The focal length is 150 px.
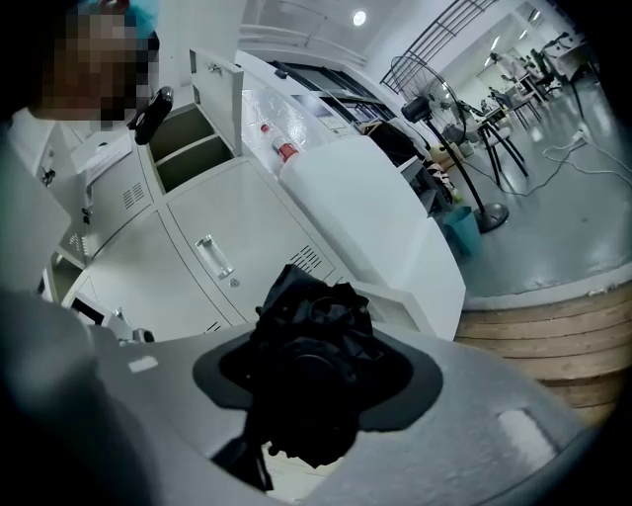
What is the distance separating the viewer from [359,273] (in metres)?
0.424

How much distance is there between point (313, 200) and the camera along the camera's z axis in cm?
38.8

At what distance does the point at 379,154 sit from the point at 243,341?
745 mm

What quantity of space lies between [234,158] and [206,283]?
1.143 ft

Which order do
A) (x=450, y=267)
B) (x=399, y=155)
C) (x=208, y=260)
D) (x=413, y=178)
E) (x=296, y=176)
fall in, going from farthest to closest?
(x=399, y=155) → (x=413, y=178) → (x=450, y=267) → (x=296, y=176) → (x=208, y=260)

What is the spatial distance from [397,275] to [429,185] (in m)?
1.142

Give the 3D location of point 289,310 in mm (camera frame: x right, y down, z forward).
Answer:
(-17, 38, 88)

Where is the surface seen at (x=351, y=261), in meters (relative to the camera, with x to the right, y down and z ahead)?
(0.098, 0.036, 0.422)

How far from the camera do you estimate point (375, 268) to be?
39.7 cm

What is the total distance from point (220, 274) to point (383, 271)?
1.376 ft

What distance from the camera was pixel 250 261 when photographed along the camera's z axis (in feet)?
1.078

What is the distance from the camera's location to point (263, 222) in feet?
1.181

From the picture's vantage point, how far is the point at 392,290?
0.215 m

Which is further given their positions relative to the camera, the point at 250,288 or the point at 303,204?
the point at 303,204

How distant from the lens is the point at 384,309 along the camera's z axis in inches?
9.85

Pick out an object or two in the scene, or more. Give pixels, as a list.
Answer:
- floor fan (434, 108)
- bunched black fabric (321, 295)

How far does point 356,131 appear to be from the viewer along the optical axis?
4.466ft

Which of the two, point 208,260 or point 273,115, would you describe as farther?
point 273,115
